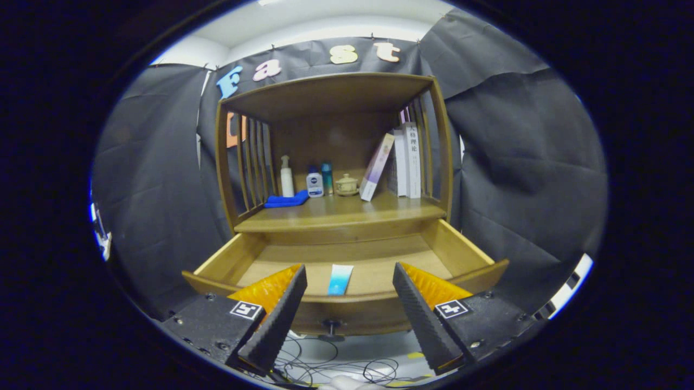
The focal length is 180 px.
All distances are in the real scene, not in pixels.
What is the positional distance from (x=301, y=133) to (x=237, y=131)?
29.2cm

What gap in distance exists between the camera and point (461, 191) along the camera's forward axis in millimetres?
933

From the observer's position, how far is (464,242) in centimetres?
26.3

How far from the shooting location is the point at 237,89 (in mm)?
808

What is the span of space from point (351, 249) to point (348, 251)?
0.040ft

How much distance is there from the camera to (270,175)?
2.125 ft

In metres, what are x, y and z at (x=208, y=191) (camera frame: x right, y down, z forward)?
(-1.045, -0.049, 0.945)

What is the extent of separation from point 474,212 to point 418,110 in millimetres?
751

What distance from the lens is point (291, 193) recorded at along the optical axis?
65.5 cm

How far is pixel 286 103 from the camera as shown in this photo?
0.42 m

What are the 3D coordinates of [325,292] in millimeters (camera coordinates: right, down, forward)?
(-53, 217, 293)

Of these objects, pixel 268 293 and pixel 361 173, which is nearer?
pixel 268 293

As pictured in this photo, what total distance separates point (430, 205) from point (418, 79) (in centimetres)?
38.6

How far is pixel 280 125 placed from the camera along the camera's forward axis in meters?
0.63

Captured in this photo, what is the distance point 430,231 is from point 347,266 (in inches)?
9.16

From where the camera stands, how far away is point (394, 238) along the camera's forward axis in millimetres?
489

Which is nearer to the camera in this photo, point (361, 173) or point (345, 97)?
point (345, 97)

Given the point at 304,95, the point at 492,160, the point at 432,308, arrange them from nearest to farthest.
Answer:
the point at 432,308, the point at 304,95, the point at 492,160

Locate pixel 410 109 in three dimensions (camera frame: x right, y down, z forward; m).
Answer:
(0.199, -0.346, 0.499)

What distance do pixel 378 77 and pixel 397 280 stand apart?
1.453 feet

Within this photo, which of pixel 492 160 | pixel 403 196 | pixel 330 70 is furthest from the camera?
pixel 330 70

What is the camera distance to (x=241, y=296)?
72 millimetres

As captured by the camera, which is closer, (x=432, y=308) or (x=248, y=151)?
(x=432, y=308)
